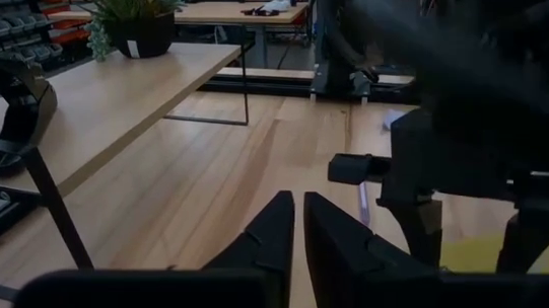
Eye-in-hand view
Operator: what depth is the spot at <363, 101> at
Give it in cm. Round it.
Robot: 71 cm
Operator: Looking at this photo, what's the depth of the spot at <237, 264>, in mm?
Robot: 61 mm
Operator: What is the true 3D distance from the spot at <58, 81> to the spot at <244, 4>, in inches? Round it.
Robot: 92 in
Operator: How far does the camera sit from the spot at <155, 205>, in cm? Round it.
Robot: 44 cm
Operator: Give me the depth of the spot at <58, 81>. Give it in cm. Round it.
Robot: 41 cm
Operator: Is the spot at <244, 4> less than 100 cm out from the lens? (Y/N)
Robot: N
